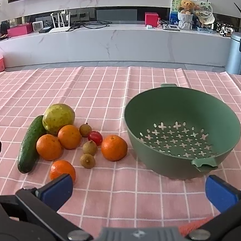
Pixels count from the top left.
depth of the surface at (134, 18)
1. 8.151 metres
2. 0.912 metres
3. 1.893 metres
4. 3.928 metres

3. 1.893 metres

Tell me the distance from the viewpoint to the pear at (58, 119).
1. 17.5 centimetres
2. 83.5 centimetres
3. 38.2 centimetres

3. 38.2 centimetres

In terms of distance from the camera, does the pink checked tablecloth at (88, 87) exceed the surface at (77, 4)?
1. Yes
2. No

2. No

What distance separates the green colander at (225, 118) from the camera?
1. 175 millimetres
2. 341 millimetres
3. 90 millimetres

2. 341 millimetres

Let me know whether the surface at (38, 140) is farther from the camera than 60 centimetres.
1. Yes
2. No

2. No

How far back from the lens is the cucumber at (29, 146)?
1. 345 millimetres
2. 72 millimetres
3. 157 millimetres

1. 345 millimetres

